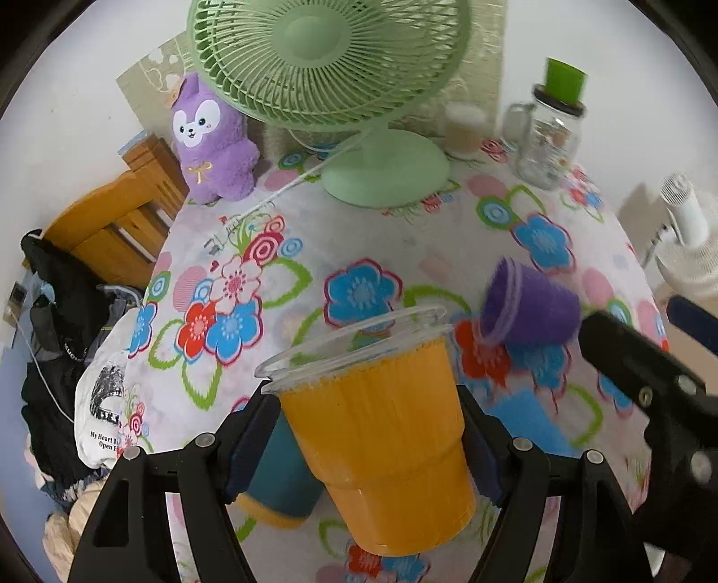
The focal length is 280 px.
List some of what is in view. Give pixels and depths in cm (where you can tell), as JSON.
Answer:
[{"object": "flowered tablecloth", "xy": [359, 233], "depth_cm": 29.5}, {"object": "orange cup", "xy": [382, 440], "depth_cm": 6.9}, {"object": "wooden chair", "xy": [112, 228]}, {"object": "purple plush", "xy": [210, 143], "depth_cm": 27.6}, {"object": "teal cup", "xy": [282, 470], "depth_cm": 15.2}]

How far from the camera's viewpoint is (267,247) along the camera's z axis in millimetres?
306

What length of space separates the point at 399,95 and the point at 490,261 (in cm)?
18.2

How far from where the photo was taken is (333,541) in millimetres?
168

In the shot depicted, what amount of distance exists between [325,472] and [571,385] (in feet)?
0.768

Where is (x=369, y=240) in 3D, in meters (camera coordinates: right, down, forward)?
(0.008, -0.077, 0.288)

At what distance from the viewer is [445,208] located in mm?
296

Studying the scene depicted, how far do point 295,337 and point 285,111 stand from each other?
0.204 meters

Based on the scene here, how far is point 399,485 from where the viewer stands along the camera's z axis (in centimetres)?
6.9

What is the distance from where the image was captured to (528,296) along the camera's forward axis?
0.552 feet

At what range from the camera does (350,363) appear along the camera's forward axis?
0.071 m

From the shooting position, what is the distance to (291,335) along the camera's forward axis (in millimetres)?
253

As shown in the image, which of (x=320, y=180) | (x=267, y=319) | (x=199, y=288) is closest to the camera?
(x=267, y=319)

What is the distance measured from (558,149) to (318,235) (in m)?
0.321

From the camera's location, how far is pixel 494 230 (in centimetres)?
27.4

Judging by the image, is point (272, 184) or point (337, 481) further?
point (272, 184)

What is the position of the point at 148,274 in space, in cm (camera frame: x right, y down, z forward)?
(-61.9, -11.1, 62.2)

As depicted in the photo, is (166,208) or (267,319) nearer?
(267,319)
